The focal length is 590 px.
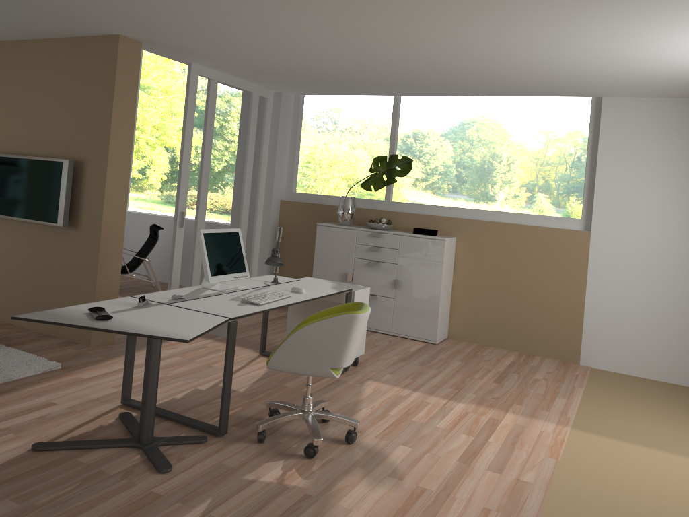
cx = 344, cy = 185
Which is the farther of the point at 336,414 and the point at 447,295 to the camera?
the point at 447,295

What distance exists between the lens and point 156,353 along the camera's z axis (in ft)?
10.6

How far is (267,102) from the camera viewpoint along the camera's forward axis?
723 centimetres

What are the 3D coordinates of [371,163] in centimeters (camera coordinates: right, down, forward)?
(31, -26, 702)

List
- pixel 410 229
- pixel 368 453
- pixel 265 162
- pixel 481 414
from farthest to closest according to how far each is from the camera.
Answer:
1. pixel 265 162
2. pixel 410 229
3. pixel 481 414
4. pixel 368 453

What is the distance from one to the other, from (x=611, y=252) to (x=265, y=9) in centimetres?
401

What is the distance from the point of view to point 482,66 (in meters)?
4.96

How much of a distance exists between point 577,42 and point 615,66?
0.77 m

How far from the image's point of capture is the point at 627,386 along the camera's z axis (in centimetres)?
520

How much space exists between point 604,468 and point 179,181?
4350mm

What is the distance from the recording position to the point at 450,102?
661 cm

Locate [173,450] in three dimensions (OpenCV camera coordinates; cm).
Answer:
(-93, 144, 321)

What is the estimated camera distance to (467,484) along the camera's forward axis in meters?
3.12

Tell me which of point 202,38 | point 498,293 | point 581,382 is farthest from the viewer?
point 498,293

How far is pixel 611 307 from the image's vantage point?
5.68 meters

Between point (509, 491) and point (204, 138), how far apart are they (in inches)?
174

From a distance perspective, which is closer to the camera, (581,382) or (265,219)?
(581,382)

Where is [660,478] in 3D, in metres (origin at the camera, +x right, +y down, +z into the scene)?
(1.81, 1.68, 3.40)

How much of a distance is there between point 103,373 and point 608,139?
16.1 ft

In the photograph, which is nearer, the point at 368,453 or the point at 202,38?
the point at 368,453

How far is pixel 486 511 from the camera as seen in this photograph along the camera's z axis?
113 inches

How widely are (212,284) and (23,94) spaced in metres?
2.79

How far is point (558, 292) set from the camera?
5902 mm
